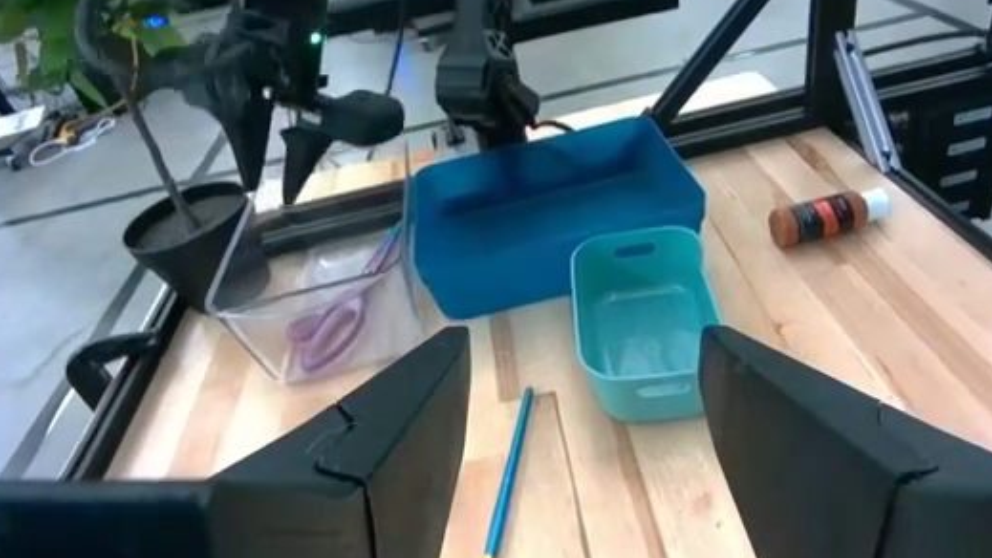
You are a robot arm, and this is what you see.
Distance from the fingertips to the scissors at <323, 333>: 42.6 centimeters.
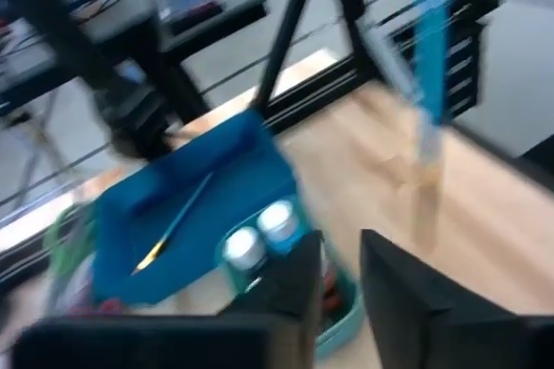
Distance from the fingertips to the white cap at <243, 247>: 19.8 centimeters.
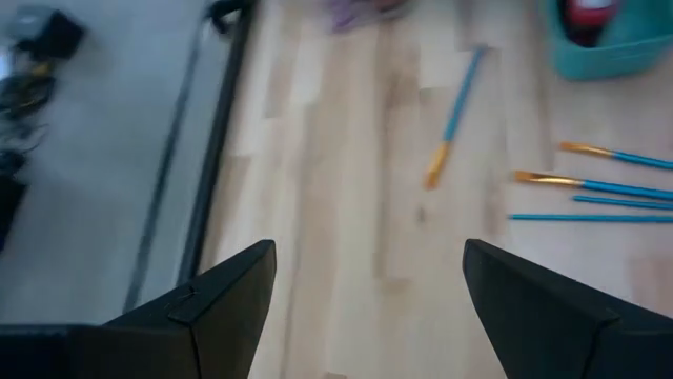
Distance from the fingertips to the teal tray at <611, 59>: 32.9 centimeters.
